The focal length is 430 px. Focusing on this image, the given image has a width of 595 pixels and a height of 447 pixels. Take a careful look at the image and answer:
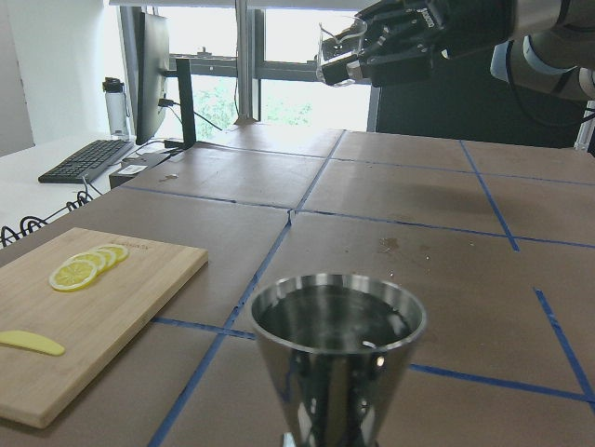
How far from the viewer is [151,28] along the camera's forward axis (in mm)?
1108

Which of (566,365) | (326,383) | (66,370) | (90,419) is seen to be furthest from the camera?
(566,365)

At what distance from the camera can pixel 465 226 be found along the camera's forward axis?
82.5 cm

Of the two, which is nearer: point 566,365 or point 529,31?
point 529,31

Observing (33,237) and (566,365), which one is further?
(33,237)

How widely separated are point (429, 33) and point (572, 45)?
0.180 metres

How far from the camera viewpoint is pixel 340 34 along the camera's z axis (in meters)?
0.440

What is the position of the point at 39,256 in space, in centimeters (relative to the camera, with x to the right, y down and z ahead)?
(-36.9, 4.4, 61.6)

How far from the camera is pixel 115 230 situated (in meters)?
0.745

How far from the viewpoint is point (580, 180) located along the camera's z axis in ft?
3.711

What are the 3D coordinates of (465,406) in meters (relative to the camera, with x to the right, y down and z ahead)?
(0.164, 0.177, 0.424)

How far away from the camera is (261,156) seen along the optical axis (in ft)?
3.946

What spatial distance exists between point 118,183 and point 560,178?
1149 millimetres

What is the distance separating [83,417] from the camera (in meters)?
0.392

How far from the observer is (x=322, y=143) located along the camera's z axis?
1365mm

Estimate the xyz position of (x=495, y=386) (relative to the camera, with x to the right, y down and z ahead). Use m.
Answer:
(0.206, 0.167, 0.449)

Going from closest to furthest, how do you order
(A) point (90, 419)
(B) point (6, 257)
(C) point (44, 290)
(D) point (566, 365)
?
1. (A) point (90, 419)
2. (D) point (566, 365)
3. (C) point (44, 290)
4. (B) point (6, 257)

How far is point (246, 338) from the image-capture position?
50.3cm

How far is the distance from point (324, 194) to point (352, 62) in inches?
20.93

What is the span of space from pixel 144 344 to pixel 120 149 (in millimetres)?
1186

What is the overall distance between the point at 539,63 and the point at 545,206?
0.501 meters

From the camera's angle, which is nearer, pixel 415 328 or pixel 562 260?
pixel 415 328

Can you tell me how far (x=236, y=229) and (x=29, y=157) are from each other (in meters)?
1.064
